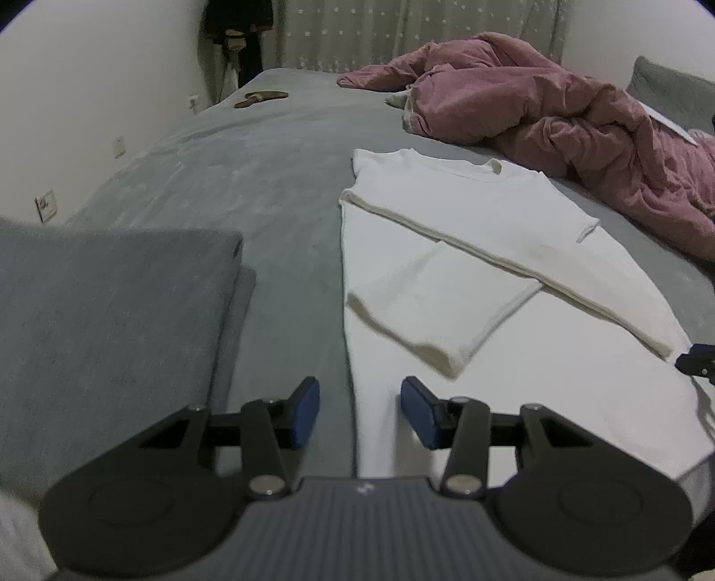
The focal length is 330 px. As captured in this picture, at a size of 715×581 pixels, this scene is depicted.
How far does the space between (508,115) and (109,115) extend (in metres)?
1.456

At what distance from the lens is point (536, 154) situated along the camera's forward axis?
0.489m

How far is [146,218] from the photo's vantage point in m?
0.277

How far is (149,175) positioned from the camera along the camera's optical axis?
34.1cm

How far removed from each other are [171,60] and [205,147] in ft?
5.501

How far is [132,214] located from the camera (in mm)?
279

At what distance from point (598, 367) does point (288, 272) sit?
245 millimetres

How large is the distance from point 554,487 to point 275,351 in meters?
0.161

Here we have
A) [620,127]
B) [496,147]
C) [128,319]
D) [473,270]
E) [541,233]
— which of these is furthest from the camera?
[496,147]

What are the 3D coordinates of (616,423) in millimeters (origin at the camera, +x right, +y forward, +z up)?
(167, 166, -77)

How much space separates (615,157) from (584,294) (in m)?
0.379

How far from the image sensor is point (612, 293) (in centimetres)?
25.7

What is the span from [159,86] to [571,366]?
6.637 feet

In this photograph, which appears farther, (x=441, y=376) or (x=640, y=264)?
(x=640, y=264)

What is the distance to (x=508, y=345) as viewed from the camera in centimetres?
21.2

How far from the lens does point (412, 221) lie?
0.995ft

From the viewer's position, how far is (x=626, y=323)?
23.1 cm

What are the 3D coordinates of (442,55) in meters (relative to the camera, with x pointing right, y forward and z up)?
(0.203, 0.682, 0.671)

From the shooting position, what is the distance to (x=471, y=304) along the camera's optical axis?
232mm

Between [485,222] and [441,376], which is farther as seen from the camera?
[485,222]

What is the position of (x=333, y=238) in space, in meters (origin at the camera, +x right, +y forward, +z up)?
(-0.028, 0.283, 0.060)

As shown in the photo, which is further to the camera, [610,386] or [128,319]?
[610,386]

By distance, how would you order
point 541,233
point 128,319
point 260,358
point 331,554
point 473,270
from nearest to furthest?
point 331,554, point 128,319, point 260,358, point 473,270, point 541,233
